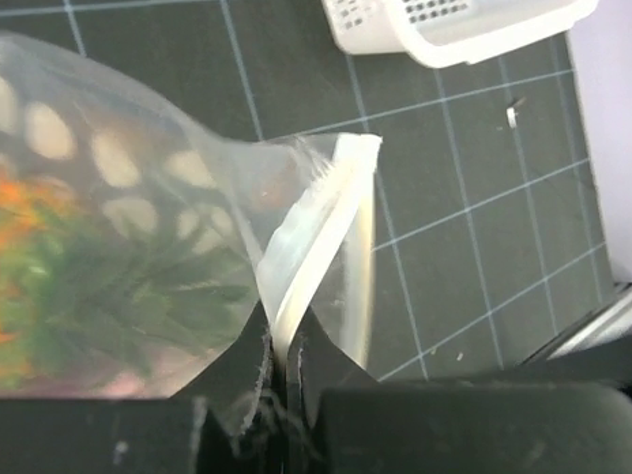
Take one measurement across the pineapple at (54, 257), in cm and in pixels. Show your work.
Actual size ≈ 10.9 cm
Endpoints: (44, 377), (60, 188)
Apparent size = √((60 − 44)² + (377 − 188)²) = 190 px
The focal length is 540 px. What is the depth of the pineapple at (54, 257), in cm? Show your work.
Distance = focal length × actual size / apparent size = 540 × 10.9 / 190 = 31.0 cm
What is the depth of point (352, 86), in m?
0.446
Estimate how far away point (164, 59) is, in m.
0.357
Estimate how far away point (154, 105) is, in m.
0.354
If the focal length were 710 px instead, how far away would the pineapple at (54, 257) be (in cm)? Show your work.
Distance = focal length × actual size / apparent size = 710 × 10.9 / 190 = 40.7 cm
